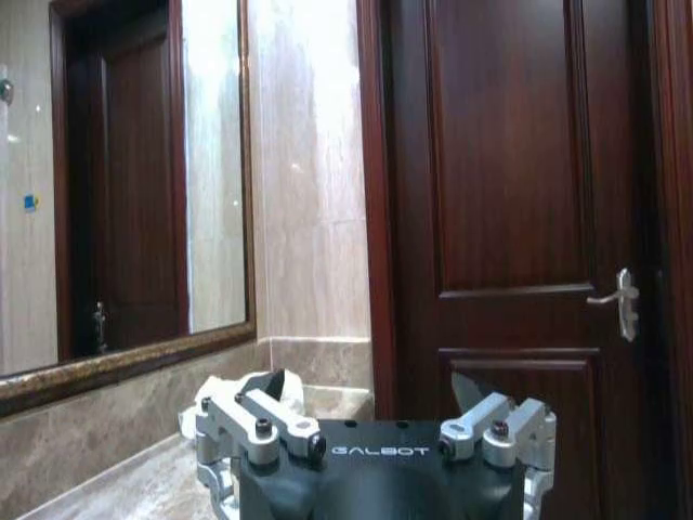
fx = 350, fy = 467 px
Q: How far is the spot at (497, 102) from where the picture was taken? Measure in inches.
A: about 43in
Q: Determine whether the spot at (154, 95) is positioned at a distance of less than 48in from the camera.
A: no
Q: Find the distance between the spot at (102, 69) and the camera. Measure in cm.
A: about 167cm
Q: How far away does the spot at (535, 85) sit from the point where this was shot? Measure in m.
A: about 1.06m
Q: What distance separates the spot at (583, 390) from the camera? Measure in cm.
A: about 101cm
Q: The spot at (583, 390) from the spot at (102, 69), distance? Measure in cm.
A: about 222cm
